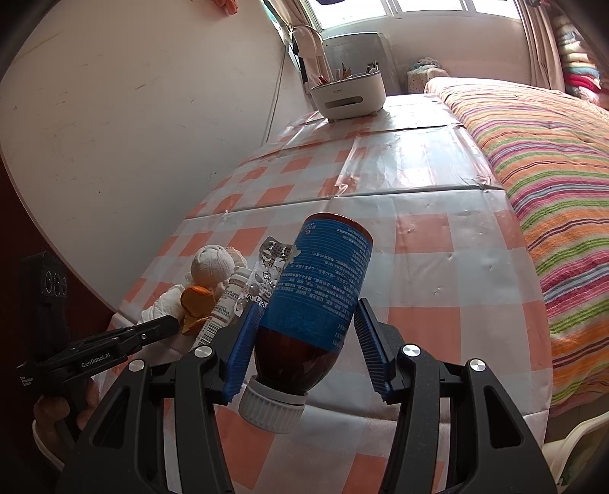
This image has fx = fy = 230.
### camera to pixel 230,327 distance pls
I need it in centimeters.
about 9.3 cm

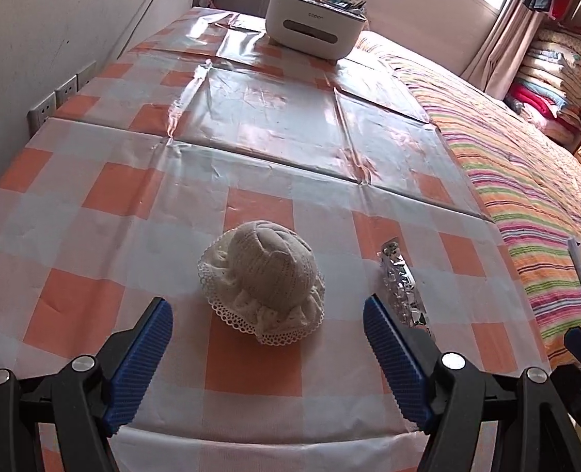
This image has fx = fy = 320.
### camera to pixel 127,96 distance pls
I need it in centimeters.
about 30.8 cm

